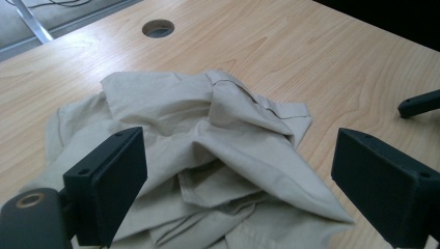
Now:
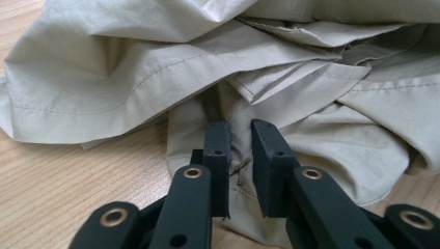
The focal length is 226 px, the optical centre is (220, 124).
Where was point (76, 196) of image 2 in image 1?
out of view
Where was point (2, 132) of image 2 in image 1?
out of view
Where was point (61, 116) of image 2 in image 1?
out of view
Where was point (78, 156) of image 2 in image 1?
out of view
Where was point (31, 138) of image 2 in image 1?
out of view
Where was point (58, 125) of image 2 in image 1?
out of view
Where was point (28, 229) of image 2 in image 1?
out of view
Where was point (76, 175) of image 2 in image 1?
out of view
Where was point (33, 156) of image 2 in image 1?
out of view
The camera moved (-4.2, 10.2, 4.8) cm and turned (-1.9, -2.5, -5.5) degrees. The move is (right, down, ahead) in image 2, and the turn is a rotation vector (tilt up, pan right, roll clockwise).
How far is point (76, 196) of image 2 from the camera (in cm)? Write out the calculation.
In image 1: out of view, so can't triangulate
Depth ~ 10.2 cm
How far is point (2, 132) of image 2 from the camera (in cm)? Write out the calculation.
In image 1: out of view, so can't triangulate
Depth ~ 11.7 cm
